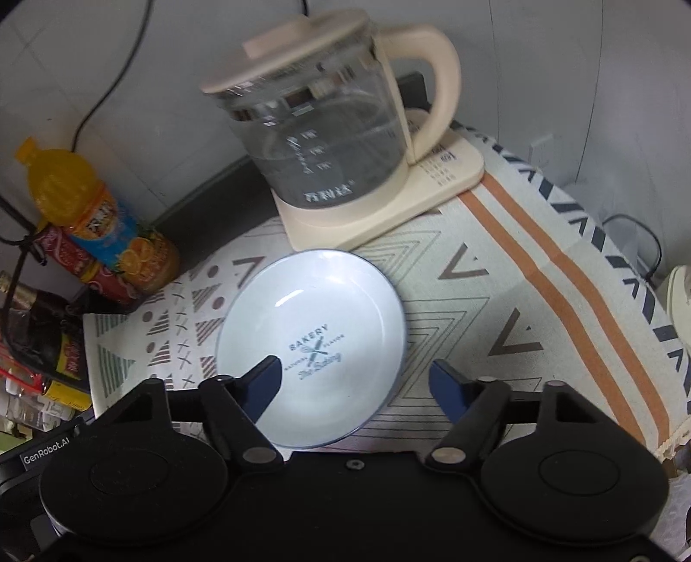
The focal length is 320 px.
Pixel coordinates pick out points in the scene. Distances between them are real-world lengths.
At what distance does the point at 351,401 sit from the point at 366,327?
0.063 metres

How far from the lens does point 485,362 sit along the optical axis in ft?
0.731

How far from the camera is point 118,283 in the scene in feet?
1.170

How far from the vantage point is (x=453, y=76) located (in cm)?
21.7

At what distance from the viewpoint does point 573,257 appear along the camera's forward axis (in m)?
0.236

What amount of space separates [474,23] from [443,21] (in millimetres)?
61

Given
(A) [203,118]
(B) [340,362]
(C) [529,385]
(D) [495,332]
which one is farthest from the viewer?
(A) [203,118]

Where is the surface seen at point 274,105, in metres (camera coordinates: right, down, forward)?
(-0.055, -0.125, 0.193)

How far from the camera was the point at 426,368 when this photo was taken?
0.236 m

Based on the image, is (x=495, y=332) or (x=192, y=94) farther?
(x=192, y=94)

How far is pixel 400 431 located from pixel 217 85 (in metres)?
0.287

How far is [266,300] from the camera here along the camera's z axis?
0.957 ft

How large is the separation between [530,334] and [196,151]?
41.7 cm

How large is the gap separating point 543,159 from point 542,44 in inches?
12.39

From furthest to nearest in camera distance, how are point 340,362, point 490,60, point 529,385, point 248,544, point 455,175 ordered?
point 490,60 → point 455,175 → point 340,362 → point 529,385 → point 248,544

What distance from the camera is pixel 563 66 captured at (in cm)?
44.2

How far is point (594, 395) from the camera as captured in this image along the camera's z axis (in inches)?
7.27

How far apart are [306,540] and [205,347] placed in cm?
31.4

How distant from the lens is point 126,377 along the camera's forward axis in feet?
1.076

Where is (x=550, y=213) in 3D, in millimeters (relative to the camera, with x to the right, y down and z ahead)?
(190, -70, 265)

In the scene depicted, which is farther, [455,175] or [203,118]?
[203,118]

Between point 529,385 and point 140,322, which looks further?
point 140,322

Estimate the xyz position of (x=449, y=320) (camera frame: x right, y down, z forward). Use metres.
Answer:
(0.076, 0.027, 0.250)
